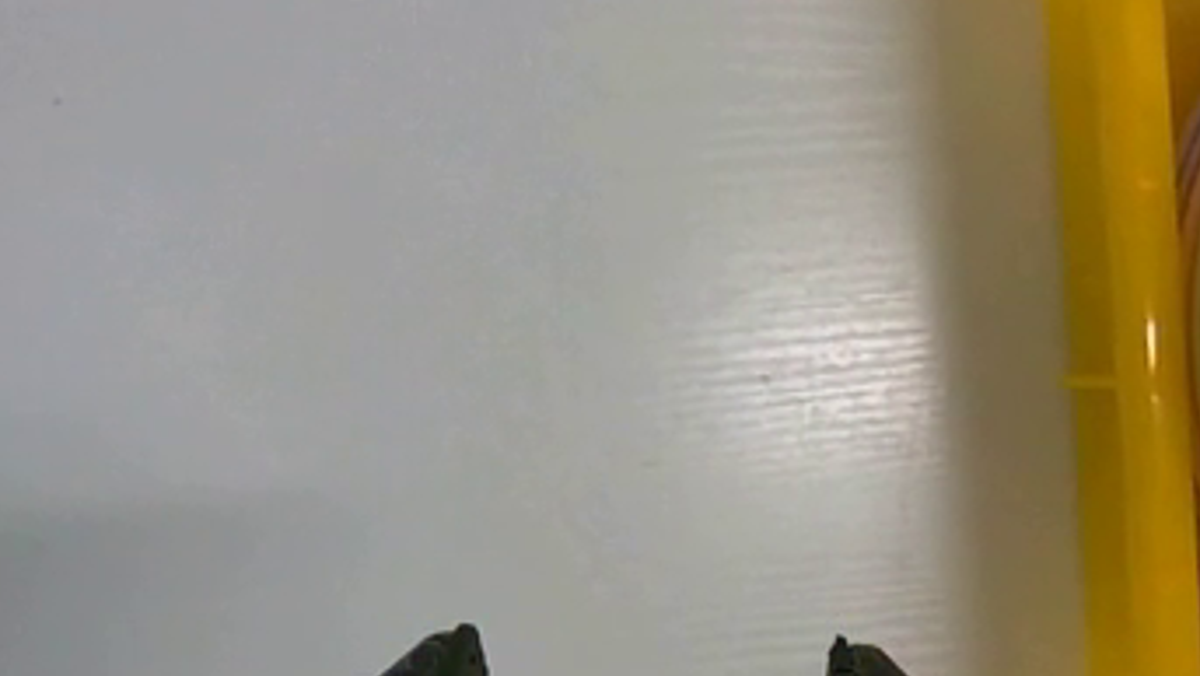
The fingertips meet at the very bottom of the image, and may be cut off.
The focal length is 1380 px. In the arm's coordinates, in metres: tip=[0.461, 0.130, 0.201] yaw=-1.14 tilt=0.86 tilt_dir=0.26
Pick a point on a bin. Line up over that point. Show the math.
Bin: pixel (1121, 362)
Where the gripper would land: (552, 557)
Offset right in the image ≈ 0.122 m
Offset up in the image ≈ 0.043 m
Image right, in the arm's axes = (cos(yaw), sin(yaw)) = (cos(-1.14), sin(-1.14)) = (0.418, -0.909)
Image up, in the arm's axes = (-sin(yaw), cos(yaw)) = (0.909, 0.418)
Move = offset right × image right + offset up × image up = 0.122 × (0.418, -0.909) + 0.043 × (0.909, 0.418) = (0.090, -0.093) m
Goal = tip + move = (0.461, 0.130) + (0.090, -0.093) = (0.551, 0.037) m
Distance to move = √(0.090² + (-0.093)²) = 0.129 m
Lined up before moving (within 0.02 m)? 0.129 ≥ 0.02, so no
